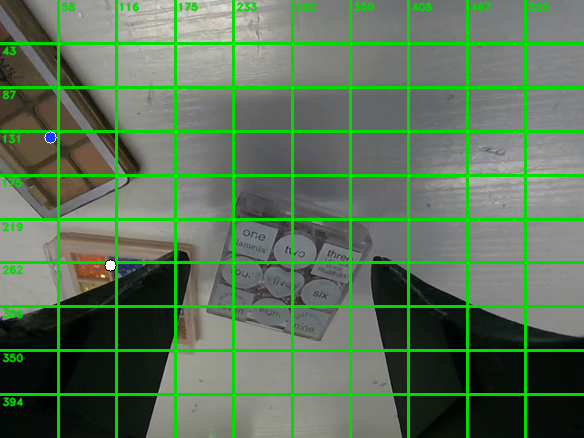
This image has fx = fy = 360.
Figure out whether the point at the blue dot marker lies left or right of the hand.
left
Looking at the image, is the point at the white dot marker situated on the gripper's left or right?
left
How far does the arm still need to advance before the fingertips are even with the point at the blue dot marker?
3.9 cm
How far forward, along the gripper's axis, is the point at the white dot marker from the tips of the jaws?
1.7 cm
